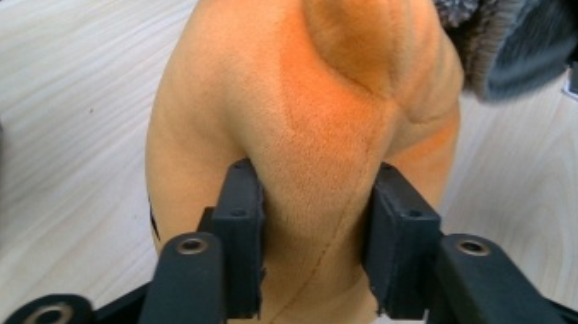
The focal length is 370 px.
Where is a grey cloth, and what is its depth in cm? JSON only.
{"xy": [507, 21], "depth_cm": 10.8}
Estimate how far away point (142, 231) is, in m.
0.189
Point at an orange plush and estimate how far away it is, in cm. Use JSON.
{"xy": [314, 74], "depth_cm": 8.2}
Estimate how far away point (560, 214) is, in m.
0.217
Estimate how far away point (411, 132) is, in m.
0.095
